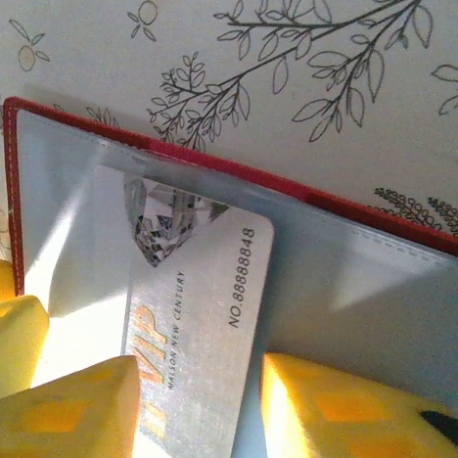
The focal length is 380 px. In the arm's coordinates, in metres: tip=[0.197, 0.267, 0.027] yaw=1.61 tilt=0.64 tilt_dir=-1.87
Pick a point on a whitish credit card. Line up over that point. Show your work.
Whitish credit card: pixel (200, 258)
Where the gripper would land: (210, 365)
Gap right in the image ≈ -0.003 m
Gap up in the image ≈ 0.028 m
Image right, in the arm's axes = (cos(yaw), sin(yaw)) = (cos(1.61), sin(1.61)) = (-0.039, 0.999)
Image up, in the arm's axes = (-sin(yaw), cos(yaw)) = (-0.999, -0.039)
Move = gap right × image right + gap up × image up = -0.003 × (-0.039, 0.999) + 0.028 × (-0.999, -0.039) = (-0.028, -0.004) m
Target = tip + move = (0.197, 0.267) + (-0.028, -0.004) = (0.169, 0.263) m
Distance to move = √((-0.028)² + (-0.004)²) = 0.028 m
Lined up before moving (within 0.02 m)? 0.028 ≥ 0.02, so no
